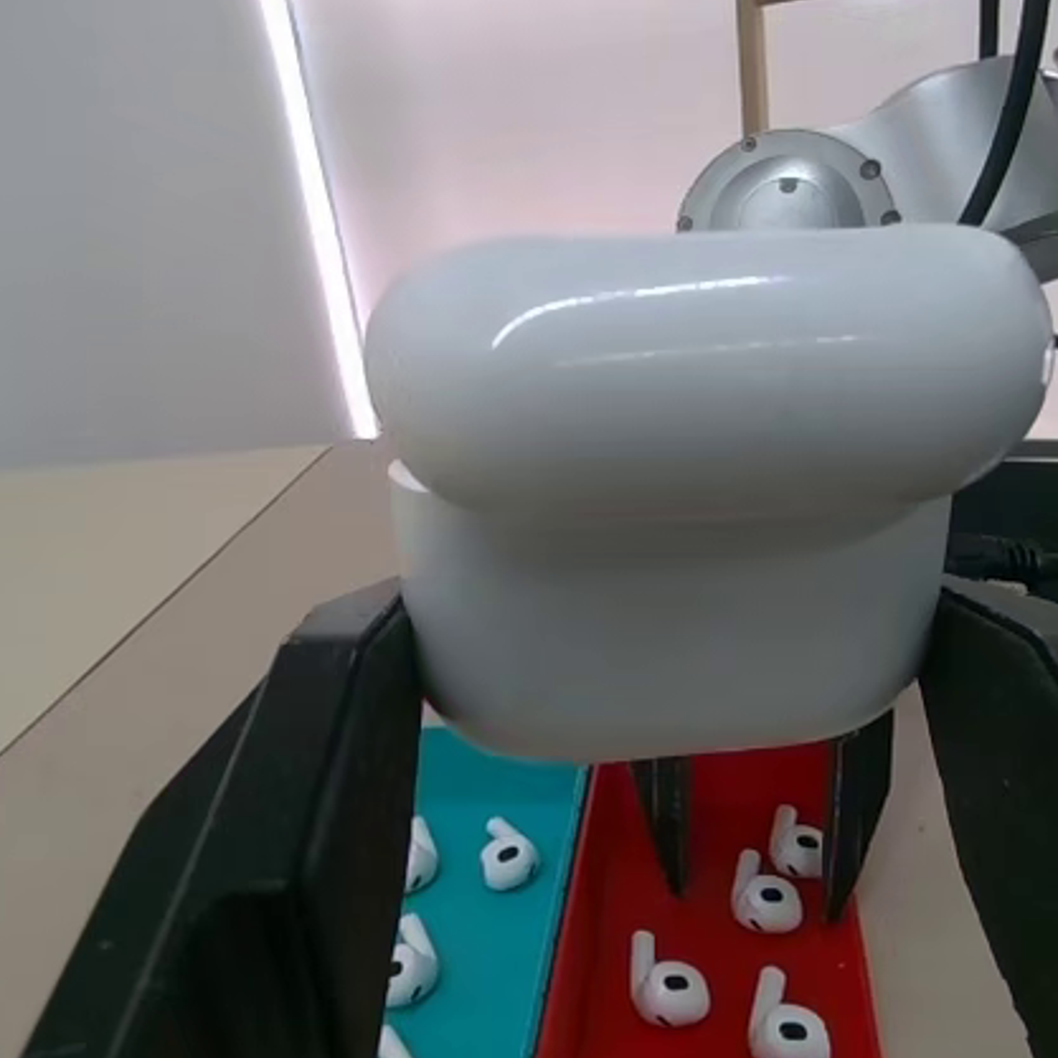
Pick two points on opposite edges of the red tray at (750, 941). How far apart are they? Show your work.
True span: about 7.9 cm
Opposite edges: (557, 961), (860, 930)
Apparent span = sqrt((860 - 557)^2 + (961 - 930)^2) = 305 px
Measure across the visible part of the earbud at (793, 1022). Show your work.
True span: about 1.5 cm
Opposite edges: (752, 1022), (820, 1022)
Apparent span = 820 - 752 = 68 px
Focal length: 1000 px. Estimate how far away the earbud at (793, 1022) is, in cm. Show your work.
Depth = focal length * true span / apparent span = 1000 * 1.5 / 68 = 22.1 cm
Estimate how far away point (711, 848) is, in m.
0.287
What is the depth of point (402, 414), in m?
0.073
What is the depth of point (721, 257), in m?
0.073
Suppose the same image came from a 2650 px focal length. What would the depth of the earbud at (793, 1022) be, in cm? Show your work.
Depth = focal length * true span / apparent span = 2650 * 1.5 / 68 = 58.5 cm
